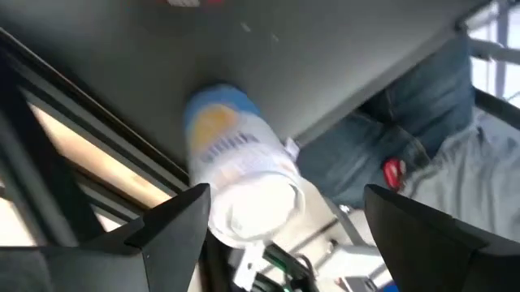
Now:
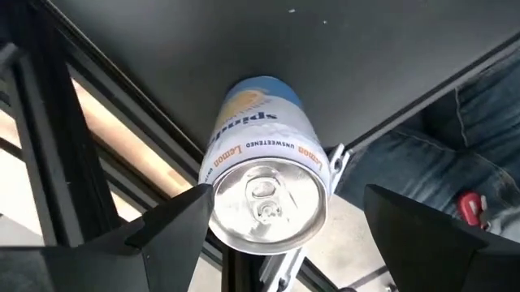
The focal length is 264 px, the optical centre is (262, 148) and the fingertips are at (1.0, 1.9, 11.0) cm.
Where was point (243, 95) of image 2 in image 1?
[213, 111]
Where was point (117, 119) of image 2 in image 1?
[78, 135]
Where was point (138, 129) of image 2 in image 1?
[99, 141]
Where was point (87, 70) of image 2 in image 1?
[42, 91]
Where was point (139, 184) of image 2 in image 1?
[105, 192]
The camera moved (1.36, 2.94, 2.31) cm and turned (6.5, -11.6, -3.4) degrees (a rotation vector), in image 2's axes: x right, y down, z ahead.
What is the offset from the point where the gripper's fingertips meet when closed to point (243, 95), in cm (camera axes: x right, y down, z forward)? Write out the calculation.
Same point in image 1: (213, 111)
Lens distortion: small
Corrected for the turn = (213, 111) rotated by (-6.5, 11.6, 3.4) degrees = (269, 140)
Shift in y = 140 − 95 = 45 px
Pixels from centre = 140 − 148 = -8 px
Depth = (focal length × move down − pixels from centre × move ahead) ÷ shift = (264 × 2.94 − (-8) × 2.31) ÷ 45 = (776.16 − (-18.48)) ÷ 45 = 794.64 ÷ 45 = 17.7 cm
Right of the camera = (x − centre x) × depth ÷ focal length = (243 − 262) × 17.7 ÷ 264 = -1.3 cm
Down from the camera = (y − centre y) × depth ÷ focal length = (95 − 148) × 17.7 ÷ 264 = -3.6 cm
Offset = (right, down, depth) − fingertips = (-1.3, -3.6, 17.7) − (1.0, 1.9, 11.0) = (-2.3, -5.5, 6.7) cm
Between the fingers? no
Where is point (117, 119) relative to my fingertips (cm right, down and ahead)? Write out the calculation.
Same point in image 1: (78, 135)
Lens distortion: small
Corrected for the turn = (78, 135) rotated by (-6.5, 11.6, 3.4) degrees = (149, 157)
Shift in y = 157 − 119 = 38 px
Pixels from centre = 157 − 148 = 9 px
Depth = (focal length × move down − pixels from centre × move ahead) ÷ shift = (264 × 2.94 − 9 × 2.31) ÷ 38 = (776.16 − 20.79) ÷ 38 = 755.37 ÷ 38 = 19.9 cm
Right of the camera ≈ -11.1 cm
Down from the camera ≈ -2.2 cm
Offset = (right, down, depth) − fingertips = (-11.1, -2.2, 19.9) − (1.0, 1.9, 11.0) = (-12.1, -4.1, 8.9) cm
Between the fingers? no
